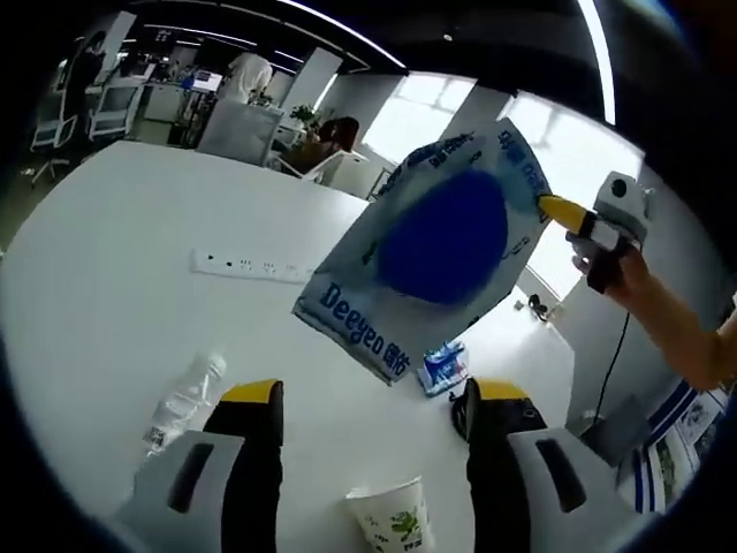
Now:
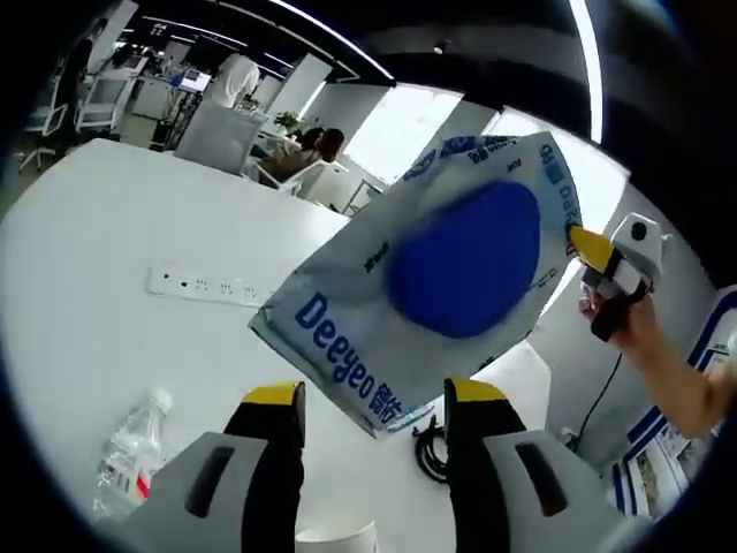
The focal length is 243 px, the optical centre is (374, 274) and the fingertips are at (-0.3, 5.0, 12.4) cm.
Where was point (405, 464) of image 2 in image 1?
[443, 426]
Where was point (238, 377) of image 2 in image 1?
[283, 343]
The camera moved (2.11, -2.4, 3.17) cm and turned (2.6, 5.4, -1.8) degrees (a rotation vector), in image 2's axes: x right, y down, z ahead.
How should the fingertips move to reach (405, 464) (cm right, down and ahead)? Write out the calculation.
Match in image 1: (443, 426)
Lens distortion: too large to triangulate
Depth by eye ≈ 26.5 cm
Right of the camera ≈ 4.4 cm
Down from the camera ≈ 26.9 cm
Offset = (right, down, depth) - fingertips = (4.4, 26.9, 26.5) - (-0.3, 5.0, 12.4) = (4.7, 21.9, 14.1) cm
Would the fingertips close on that exact spot? no
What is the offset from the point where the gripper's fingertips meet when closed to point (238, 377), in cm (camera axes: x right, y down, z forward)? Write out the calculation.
Match in image 1: (283, 343)
Lens distortion: too large to triangulate
Depth by eye ≈ 24.1 cm
Right of the camera ≈ -16.4 cm
Down from the camera ≈ 12.3 cm
Offset = (right, down, depth) - fingertips = (-16.4, 12.3, 24.1) - (-0.3, 5.0, 12.4) = (-16.1, 7.3, 11.7) cm
Would the fingertips close on that exact spot? no
